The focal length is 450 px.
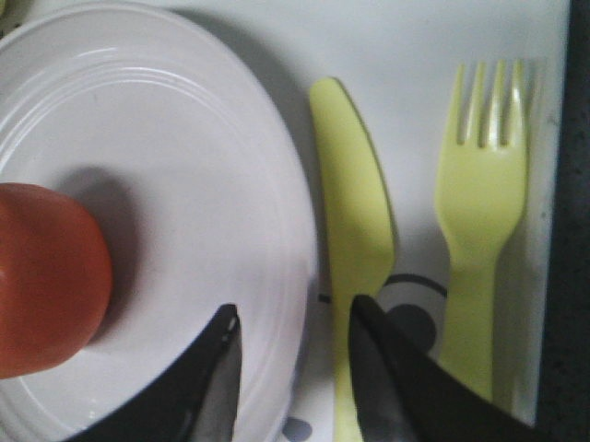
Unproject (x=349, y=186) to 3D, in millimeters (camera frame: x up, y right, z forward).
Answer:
(8, 20, 156)

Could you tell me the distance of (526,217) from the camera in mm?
132

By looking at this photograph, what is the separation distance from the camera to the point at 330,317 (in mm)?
156

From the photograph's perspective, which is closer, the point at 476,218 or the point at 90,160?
the point at 476,218

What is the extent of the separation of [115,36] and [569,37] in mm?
173

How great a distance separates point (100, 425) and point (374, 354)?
0.047 meters

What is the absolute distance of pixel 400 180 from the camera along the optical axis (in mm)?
152

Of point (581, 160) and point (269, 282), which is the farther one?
point (269, 282)

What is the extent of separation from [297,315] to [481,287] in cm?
6.1

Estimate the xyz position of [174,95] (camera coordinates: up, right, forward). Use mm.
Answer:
(48, -49, 189)

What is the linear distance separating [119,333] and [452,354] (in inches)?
5.08

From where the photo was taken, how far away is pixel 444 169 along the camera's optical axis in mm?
142

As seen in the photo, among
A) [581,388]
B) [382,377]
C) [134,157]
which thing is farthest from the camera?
[134,157]

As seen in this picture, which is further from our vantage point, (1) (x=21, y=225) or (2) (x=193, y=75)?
(2) (x=193, y=75)

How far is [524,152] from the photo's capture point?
0.439ft

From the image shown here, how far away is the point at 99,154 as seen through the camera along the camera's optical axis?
20.0 cm

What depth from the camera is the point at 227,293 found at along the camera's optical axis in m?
0.172

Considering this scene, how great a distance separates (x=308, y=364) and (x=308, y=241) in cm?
4.3

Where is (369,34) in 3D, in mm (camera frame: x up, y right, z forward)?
(62, 27, 161)

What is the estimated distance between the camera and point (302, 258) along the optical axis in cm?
15.8

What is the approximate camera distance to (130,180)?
0.193m

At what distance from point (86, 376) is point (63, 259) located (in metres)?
0.068

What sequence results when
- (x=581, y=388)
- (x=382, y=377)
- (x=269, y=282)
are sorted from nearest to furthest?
(x=382, y=377) → (x=581, y=388) → (x=269, y=282)
